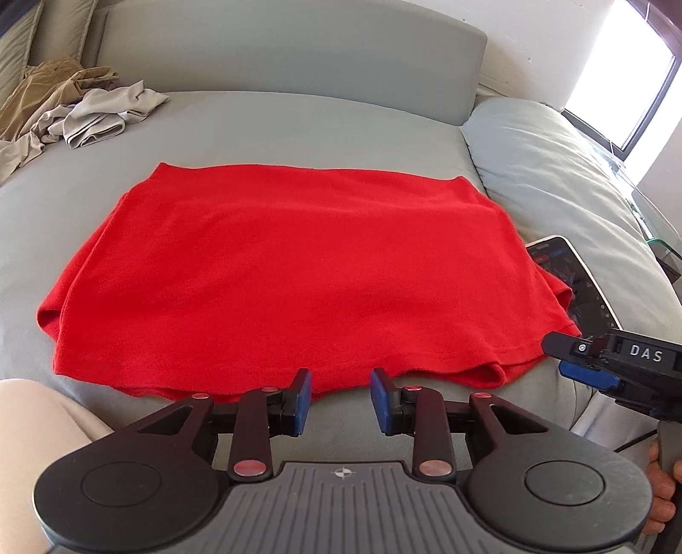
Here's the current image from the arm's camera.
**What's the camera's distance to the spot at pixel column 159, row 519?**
It's about 4.0 centimetres away.

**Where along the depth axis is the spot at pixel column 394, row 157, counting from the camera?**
Estimated at 39.6 centimetres.

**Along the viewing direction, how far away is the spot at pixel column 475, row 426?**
8.2 centimetres or so.

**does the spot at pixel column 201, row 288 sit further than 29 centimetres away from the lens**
No

